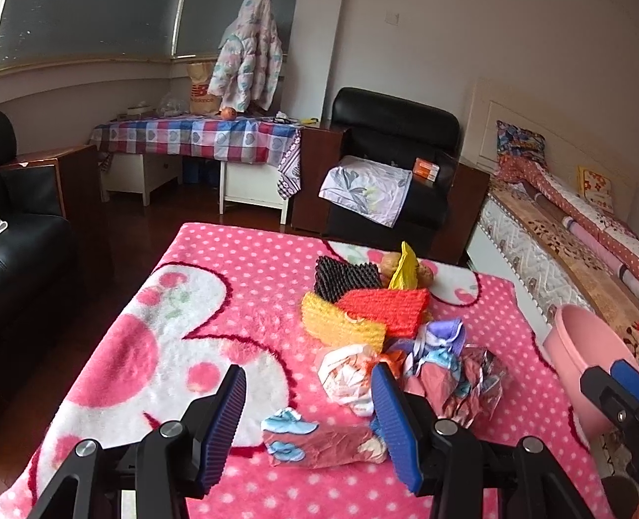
### how far pixel x=480, y=412 from pixel x=512, y=255
Measure in mm.
About 1078mm.

### how far pixel x=127, y=368 from pixel x=382, y=186
Measure in mm.
About 1314mm.

### how far pixel x=375, y=371 from pixel x=361, y=123
Measure in mm.
About 1850mm.

### Which object, pixel x=512, y=255 or pixel x=361, y=123, has more distance to the camera?
Pixel x=361, y=123.

